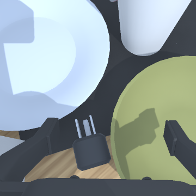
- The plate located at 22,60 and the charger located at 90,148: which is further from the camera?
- It would be the plate.
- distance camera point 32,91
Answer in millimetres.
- It's about 203mm away.
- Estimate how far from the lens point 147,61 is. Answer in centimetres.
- Roughly 20.8cm.
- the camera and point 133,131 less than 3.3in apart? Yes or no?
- No.
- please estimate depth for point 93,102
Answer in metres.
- It's 0.199m away.
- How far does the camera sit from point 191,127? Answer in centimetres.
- It's roughly 18.0cm from the lens.
